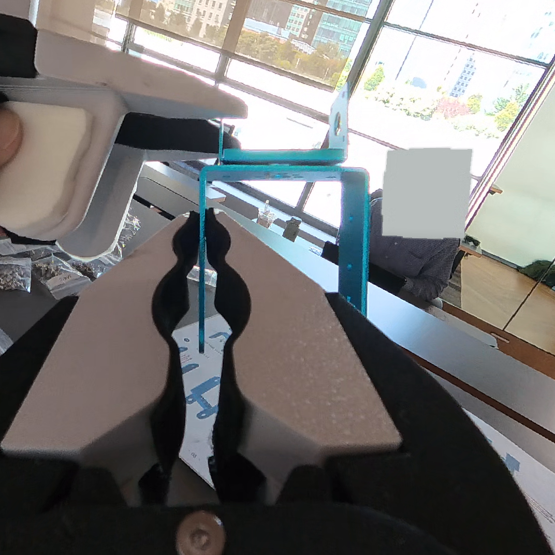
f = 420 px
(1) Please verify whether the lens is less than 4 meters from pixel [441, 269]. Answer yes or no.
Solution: yes
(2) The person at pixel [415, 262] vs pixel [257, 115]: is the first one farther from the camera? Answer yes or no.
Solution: no
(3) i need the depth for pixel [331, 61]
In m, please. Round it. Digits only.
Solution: 3.4
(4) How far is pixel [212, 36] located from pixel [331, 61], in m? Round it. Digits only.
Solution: 1.2
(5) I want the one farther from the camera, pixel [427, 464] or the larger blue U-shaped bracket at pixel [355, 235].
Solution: larger blue U-shaped bracket at pixel [355, 235]
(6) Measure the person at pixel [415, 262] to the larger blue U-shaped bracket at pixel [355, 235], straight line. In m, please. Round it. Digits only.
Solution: 2.1
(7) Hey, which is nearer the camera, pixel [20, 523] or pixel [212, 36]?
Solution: pixel [20, 523]
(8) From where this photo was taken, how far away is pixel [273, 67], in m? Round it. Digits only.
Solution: 3.6
